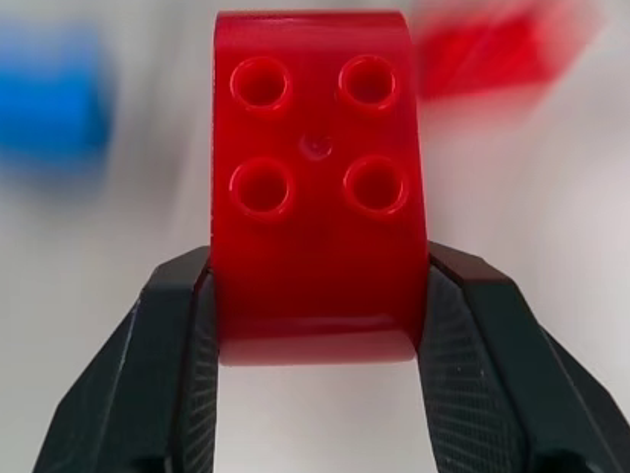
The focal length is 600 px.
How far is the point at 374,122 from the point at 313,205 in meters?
0.015

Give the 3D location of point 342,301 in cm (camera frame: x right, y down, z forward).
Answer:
(0.4, 0.9, 8.5)

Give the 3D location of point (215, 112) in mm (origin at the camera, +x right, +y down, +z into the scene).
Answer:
(-15, -18, 88)

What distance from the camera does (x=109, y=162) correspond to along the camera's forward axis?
5.59 inches

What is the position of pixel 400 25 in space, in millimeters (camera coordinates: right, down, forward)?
(13, -33, 93)

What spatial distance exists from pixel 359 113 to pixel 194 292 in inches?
1.43

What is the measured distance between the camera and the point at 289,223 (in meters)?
0.085

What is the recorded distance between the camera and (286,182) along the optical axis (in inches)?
3.36

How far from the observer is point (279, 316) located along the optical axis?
0.085m

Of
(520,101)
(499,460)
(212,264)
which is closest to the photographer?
(499,460)

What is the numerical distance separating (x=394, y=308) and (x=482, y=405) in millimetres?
21

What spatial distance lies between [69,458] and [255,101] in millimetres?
54

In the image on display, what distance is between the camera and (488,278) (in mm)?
76

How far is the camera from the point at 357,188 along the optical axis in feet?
0.284

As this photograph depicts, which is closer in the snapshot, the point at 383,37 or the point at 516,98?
the point at 383,37

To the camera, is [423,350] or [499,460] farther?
[423,350]

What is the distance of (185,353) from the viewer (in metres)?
0.066

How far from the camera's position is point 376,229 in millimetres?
85

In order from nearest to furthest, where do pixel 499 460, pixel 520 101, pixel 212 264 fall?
pixel 499 460
pixel 212 264
pixel 520 101

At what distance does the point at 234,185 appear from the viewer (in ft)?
0.278

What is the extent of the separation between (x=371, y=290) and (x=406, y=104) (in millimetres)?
28

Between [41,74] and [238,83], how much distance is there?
0.071 metres
